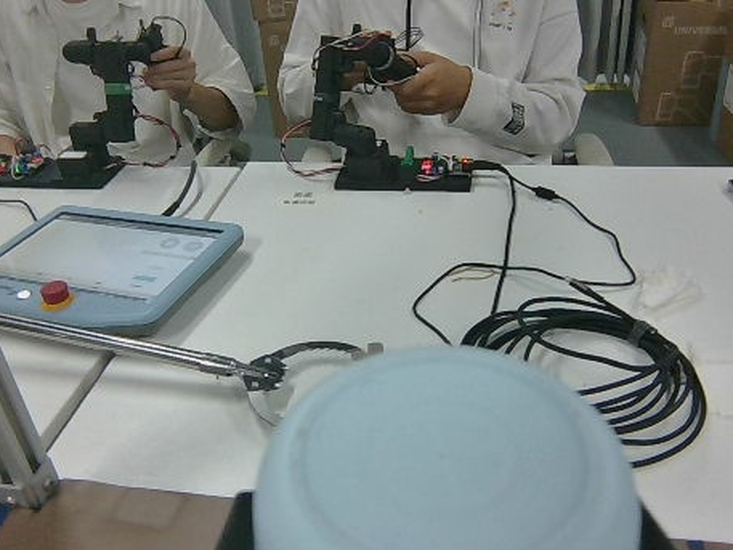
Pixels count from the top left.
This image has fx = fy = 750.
Prompt: Depth reading at the spot at pixel x=517, y=7? A rough figure will do.
Response: about 1344 millimeters

Prompt: Depth reading at the spot at pixel x=398, y=376? A rough figure will do.
Response: about 138 millimeters

Prompt: Depth reading at the spot at pixel x=539, y=177? A rough figure will do.
Response: about 1069 millimeters

Prompt: Depth reading at the spot at pixel x=708, y=82? A rough figure will do.
Response: about 2752 millimeters

Prompt: Depth reading at the spot at pixel x=395, y=401? A rough figure will do.
Response: about 132 millimeters

Prompt: Depth reading at the spot at pixel x=111, y=323? A rough figure will do.
Response: about 801 millimeters

Prompt: How far does the spot at pixel x=429, y=404 lie from the point of view of this shot? A rough figure will do.
Response: about 131 millimeters

Prompt: What is the direct line distance between the spot at pixel x=429, y=404 and the spot at pixel x=708, y=82? A rough figure will do.
Response: about 3005 millimeters

